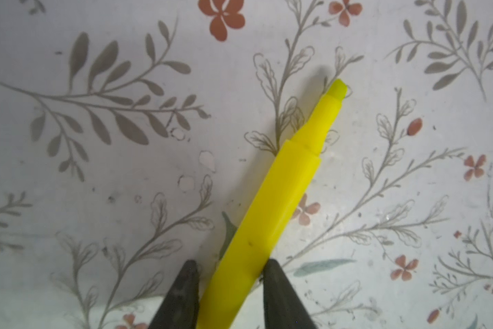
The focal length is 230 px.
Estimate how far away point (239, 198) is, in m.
0.09
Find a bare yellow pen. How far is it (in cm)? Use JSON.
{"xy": [292, 169], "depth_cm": 7.9}
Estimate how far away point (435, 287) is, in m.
0.11
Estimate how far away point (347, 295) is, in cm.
10.5
